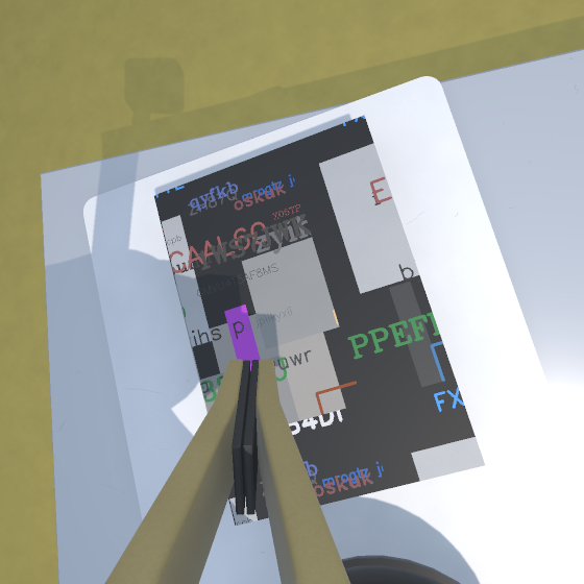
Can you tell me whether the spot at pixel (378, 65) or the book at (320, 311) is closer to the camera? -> the book at (320, 311)
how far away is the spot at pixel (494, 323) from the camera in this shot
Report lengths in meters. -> 0.238m
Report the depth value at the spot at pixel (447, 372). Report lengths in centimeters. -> 21.7cm
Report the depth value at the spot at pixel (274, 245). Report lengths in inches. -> 9.5in
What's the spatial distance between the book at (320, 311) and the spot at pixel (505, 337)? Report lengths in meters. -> 0.094m
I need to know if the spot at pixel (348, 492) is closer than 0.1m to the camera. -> nope
